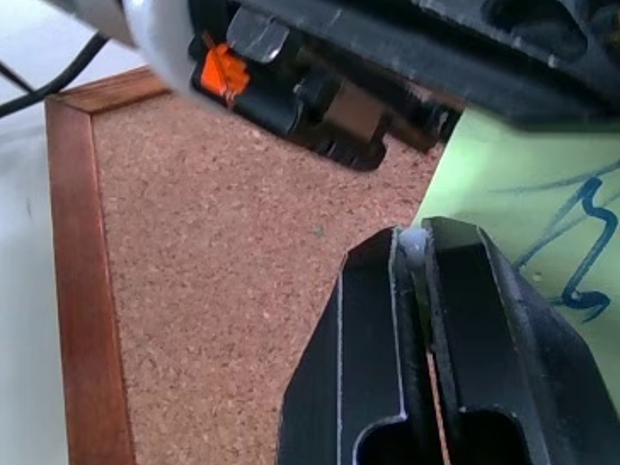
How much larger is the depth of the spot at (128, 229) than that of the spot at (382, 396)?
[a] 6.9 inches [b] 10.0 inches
a
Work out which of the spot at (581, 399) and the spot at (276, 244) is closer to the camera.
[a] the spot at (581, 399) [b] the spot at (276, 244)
a
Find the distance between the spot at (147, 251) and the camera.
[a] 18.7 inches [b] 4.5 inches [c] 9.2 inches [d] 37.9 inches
c
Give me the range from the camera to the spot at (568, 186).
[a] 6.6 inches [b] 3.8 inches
b
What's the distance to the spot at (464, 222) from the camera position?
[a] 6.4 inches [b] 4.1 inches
b
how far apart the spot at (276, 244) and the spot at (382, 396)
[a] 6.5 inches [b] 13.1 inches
a
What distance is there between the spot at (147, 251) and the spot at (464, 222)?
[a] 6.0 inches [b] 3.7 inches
a
